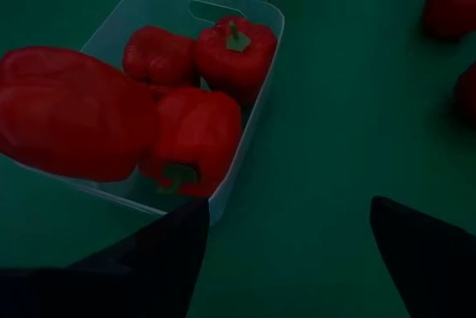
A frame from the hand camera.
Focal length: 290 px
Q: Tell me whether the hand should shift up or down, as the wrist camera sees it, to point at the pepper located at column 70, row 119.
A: Up
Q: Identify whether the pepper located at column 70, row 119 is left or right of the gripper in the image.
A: Left
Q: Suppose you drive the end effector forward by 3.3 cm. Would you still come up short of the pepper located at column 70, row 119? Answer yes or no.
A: Yes
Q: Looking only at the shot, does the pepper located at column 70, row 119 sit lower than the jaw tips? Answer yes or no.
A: No
